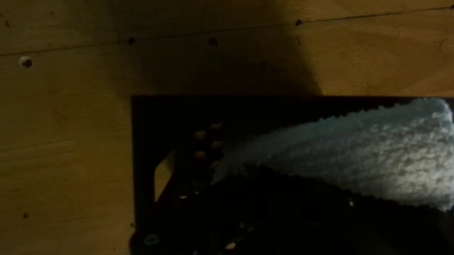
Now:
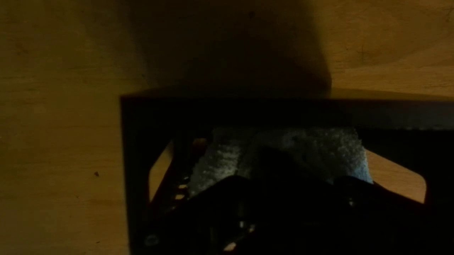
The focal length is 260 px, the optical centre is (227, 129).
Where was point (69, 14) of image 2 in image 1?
[102, 81]
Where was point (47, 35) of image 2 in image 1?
[83, 101]
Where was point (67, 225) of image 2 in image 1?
out of view
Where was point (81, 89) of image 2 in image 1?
[114, 146]
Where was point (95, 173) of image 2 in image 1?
[130, 224]
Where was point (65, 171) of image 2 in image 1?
[102, 224]
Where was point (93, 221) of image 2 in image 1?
out of view
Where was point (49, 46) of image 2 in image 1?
[85, 111]
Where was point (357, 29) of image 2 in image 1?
[360, 67]
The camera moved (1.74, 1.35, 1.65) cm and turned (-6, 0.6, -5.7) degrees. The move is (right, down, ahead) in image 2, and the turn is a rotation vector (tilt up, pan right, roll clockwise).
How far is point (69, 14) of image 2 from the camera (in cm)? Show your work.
Match in image 1: (102, 81)
Lens distortion: small
With the camera's turn undone = (102, 81) rotated by (6, -0.6, 5.7) degrees = (102, 39)
Shift in x = 102 − 69 = 33 px
Pixels from centre = 102 − 227 = -125 px
Depth = (focal length × move right − pixels from centre × move ahead) / shift = (260 × 1.74 − (-125) × 1.65) / 33 = (452.4 − (-206.25)) / 33 = 658.65 / 33 = 20.0 cm
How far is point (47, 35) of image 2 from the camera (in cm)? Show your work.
Match in image 1: (83, 101)
Lens distortion: small
With the camera's turn undone = (83, 101) rotated by (6, -0.6, 5.7) degrees = (81, 58)
Shift in x = 81 − 47 = 34 px
Pixels from centre = 81 − 227 = -146 px
Depth = (focal length × move right − pixels from centre × move ahead) / shift = (260 × 1.74 − (-146) × 1.65) / 34 = (452.4 − (-240.9)) / 34 = 693.3 / 34 = 20.4 cm
